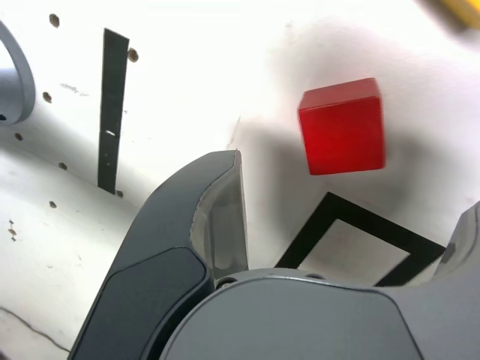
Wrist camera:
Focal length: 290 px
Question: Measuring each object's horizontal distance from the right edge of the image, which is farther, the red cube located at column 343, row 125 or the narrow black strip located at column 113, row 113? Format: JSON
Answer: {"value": "the narrow black strip"}

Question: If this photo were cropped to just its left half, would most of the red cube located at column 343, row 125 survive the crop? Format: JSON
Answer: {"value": "no"}

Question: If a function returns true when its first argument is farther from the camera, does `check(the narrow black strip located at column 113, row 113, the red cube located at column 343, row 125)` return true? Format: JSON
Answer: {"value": "yes"}

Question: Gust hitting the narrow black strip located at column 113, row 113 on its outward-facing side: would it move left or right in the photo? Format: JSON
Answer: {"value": "right"}

